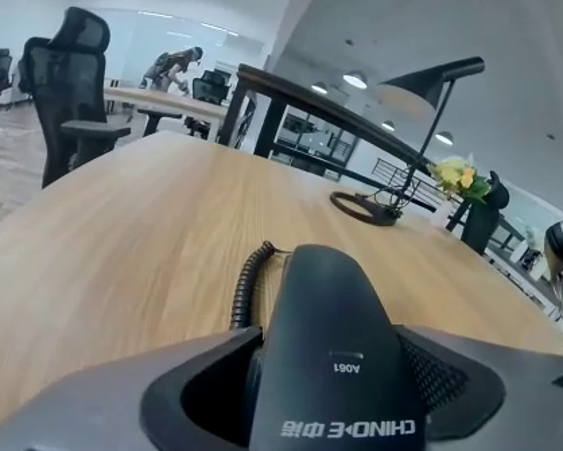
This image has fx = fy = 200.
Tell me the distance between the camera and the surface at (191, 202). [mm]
260 millimetres.
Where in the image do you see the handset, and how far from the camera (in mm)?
(334, 385), 66 millimetres
